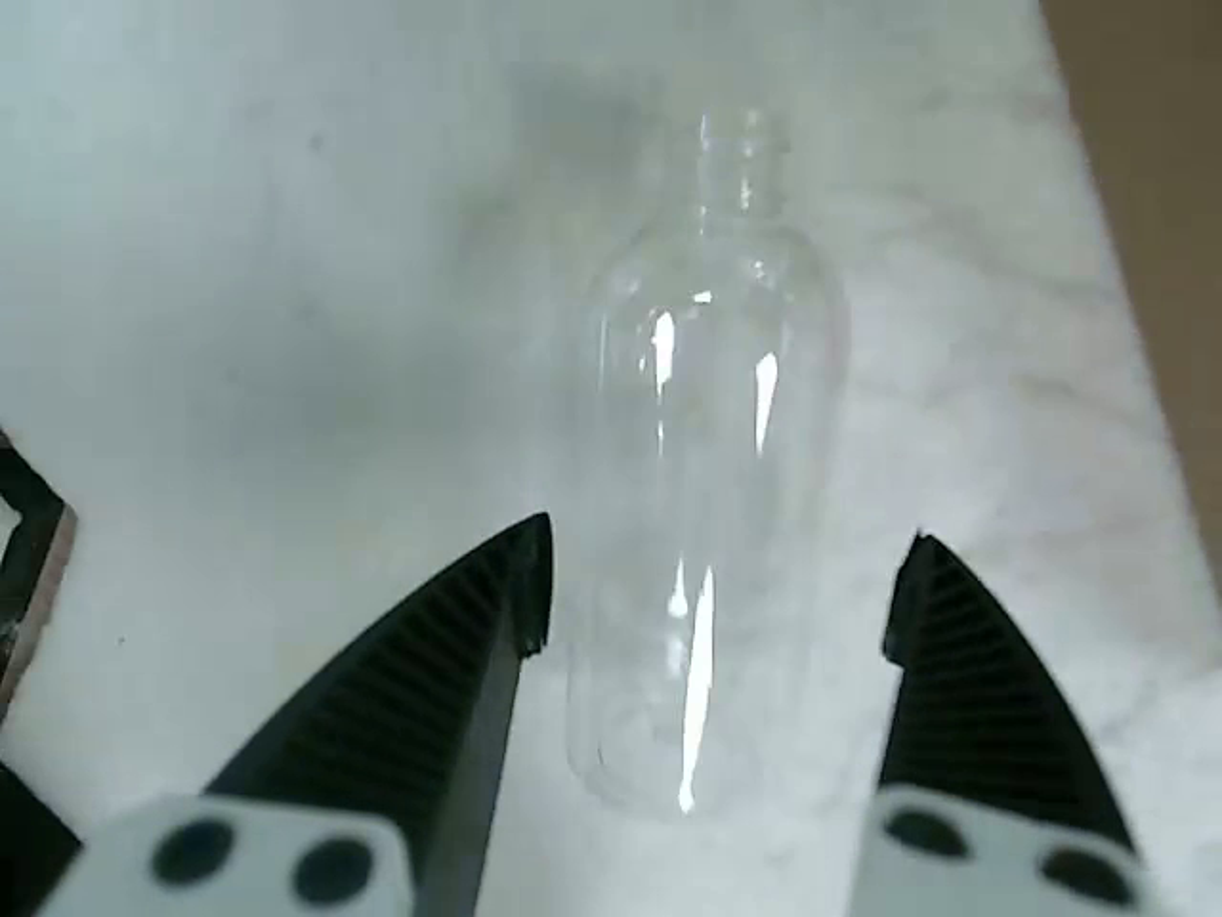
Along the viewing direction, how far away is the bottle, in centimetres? approx. 16.0 cm
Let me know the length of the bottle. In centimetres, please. approx. 14.2 cm
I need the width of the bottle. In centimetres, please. approx. 4.8 cm
